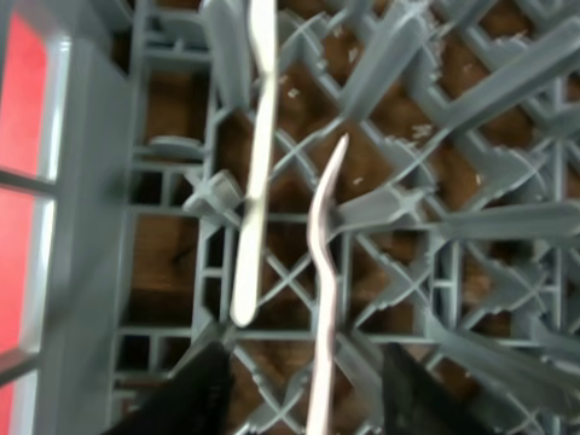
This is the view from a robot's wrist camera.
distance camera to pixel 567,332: 17.7 cm.
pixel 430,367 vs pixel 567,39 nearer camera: Pixel 567,39.
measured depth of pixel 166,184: 17.7 cm.
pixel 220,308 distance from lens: 17.5 cm.
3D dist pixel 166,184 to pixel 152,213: 1.4 cm.
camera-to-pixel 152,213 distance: 17.7 cm.
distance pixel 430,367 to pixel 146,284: 13.5 cm.
